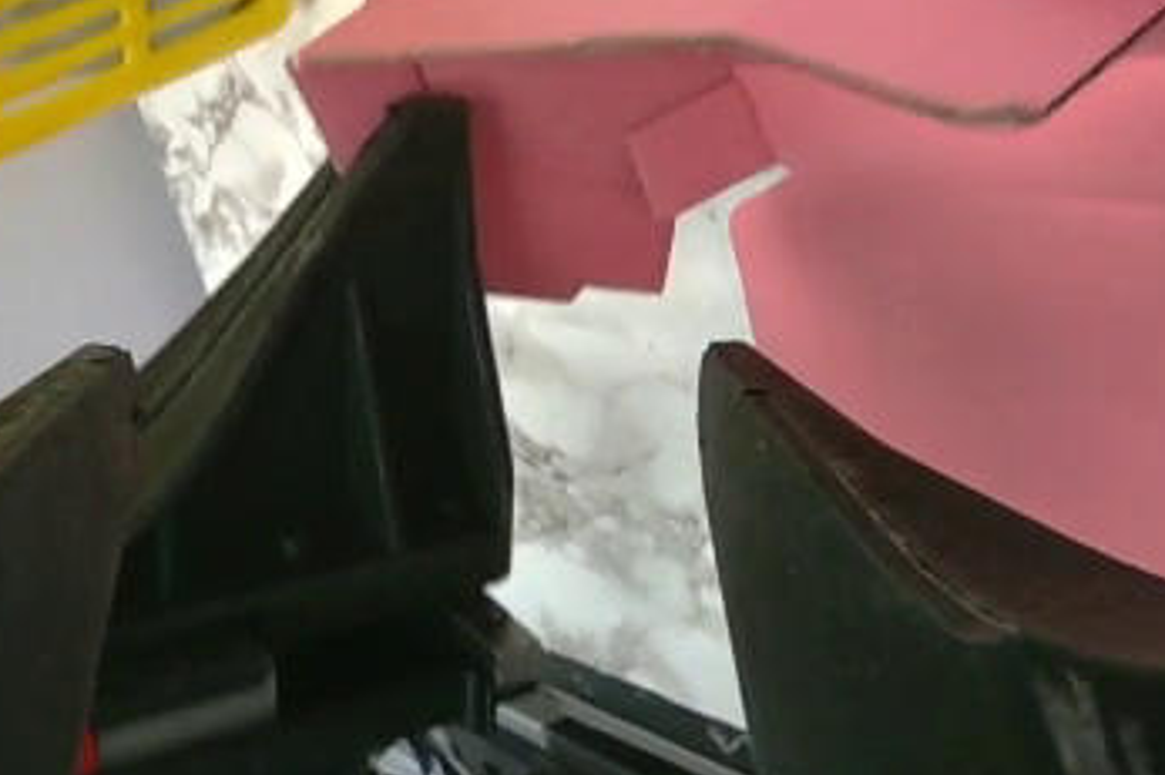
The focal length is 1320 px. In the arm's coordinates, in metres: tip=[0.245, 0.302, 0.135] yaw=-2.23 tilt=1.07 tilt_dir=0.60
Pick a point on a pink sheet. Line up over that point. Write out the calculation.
Pink sheet: at (1112, 156)
Where the gripper would land: (1107, 106)
Error right in the picture ≈ 0.003 m
Error up in the picture ≈ -0.007 m
Picture right, in the arm's axes = (cos(yaw), sin(yaw)) = (cos(-2.23), sin(-2.23)) = (-0.612, -0.790)
Picture up, in the arm's axes = (-sin(yaw), cos(yaw)) = (0.790, -0.612)
Move = error right × picture right + error up × picture up = 0.003 × (-0.612, -0.790) + (-0.007) × (0.790, -0.612) = (-0.007, 0.002) m
Target = tip + move = (0.245, 0.302) + (-0.007, 0.002) = (0.238, 0.304) m
Length of the move = √((-0.007)² + 0.002²) = 0.007 m
Lined up before the move (within 0.02 m)? 0.007 < 0.02, so yes
